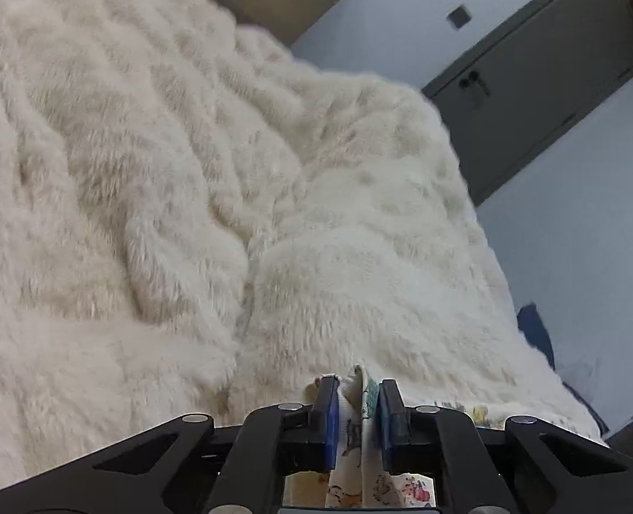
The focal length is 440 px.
Prompt: camera to the fluffy cream blanket near x=101, y=177 distance pls
[metres] Digits only.
Response: 0.273

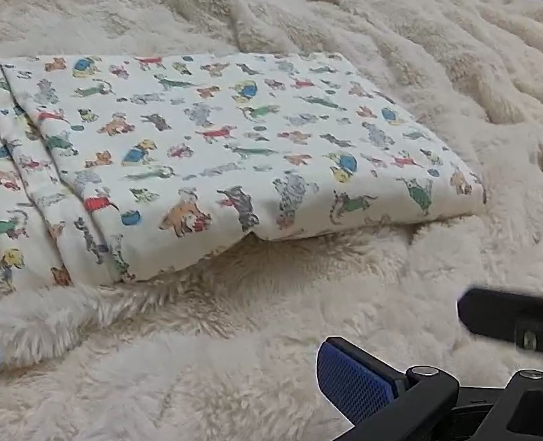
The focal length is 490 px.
Prompt: camera to the folded garment near x=200, y=164 distance pls
[metres] Digits only.
Response: 0.251

